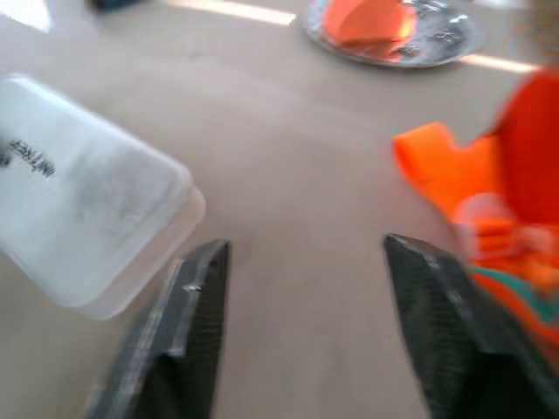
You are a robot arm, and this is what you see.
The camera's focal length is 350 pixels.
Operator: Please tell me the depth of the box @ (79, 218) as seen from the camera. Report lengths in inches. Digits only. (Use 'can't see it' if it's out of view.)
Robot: 6.9
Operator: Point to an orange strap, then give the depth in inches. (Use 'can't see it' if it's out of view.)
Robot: (445, 166), 8.0 inches
